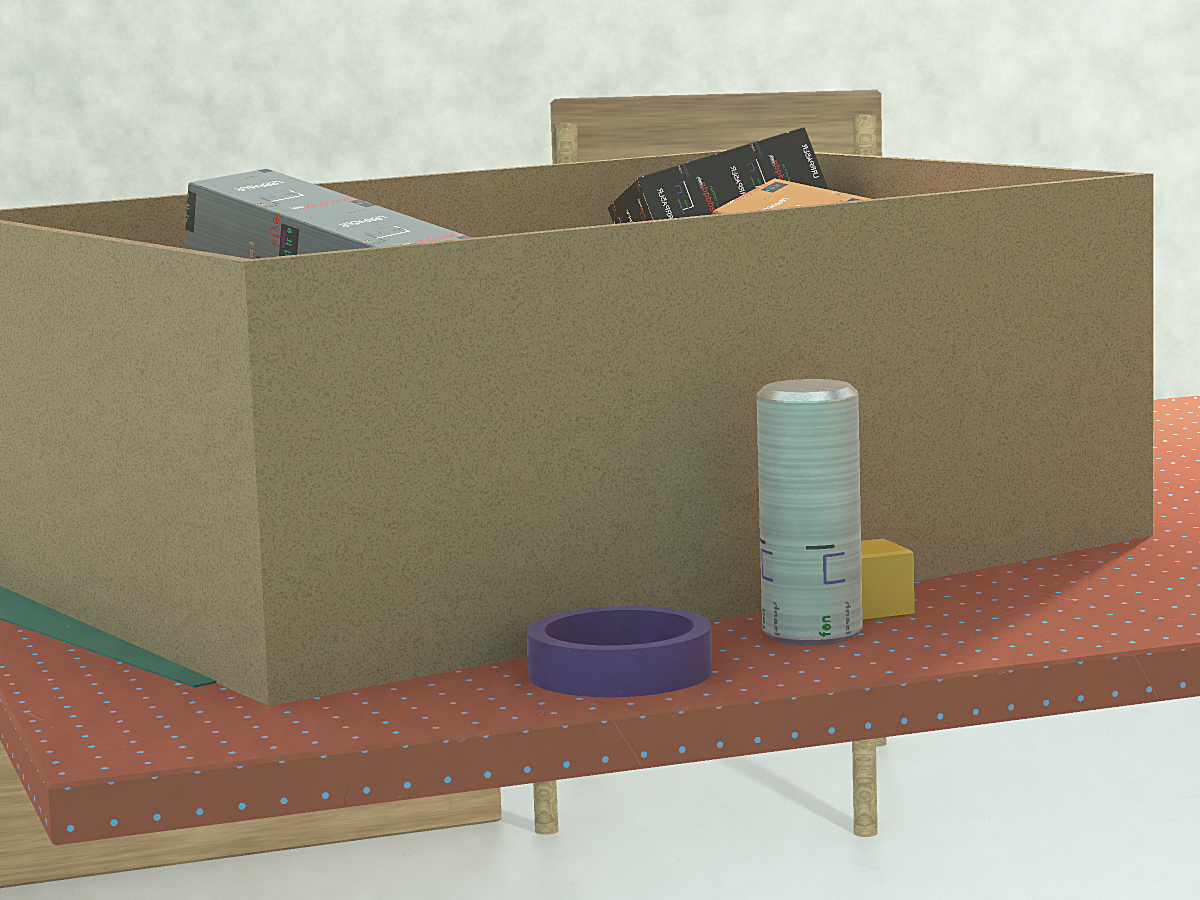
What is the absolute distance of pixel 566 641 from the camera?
145.5cm

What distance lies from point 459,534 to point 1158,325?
2.901 metres

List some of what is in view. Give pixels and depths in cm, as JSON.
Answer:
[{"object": "can", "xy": [809, 511], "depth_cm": 145.8}]

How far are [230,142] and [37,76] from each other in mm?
318

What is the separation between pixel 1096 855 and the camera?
3.216m

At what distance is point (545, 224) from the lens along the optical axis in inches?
75.16

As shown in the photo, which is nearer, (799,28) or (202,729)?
(202,729)

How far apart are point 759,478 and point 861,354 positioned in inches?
5.15

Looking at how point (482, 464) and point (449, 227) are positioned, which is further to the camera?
point (449, 227)

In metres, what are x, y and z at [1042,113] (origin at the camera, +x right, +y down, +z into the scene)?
(0.652, -0.495, 4.155)

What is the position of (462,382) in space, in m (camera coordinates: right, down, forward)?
(-0.070, -0.034, 1.429)

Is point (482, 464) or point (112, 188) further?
point (112, 188)

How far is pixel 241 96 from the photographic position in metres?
4.303

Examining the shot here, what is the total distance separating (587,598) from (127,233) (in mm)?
435

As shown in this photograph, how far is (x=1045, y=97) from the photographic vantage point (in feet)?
13.615

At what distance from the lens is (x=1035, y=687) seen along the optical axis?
1.425 meters

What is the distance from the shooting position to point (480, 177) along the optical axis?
1876 millimetres

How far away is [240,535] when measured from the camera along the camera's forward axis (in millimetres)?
1394
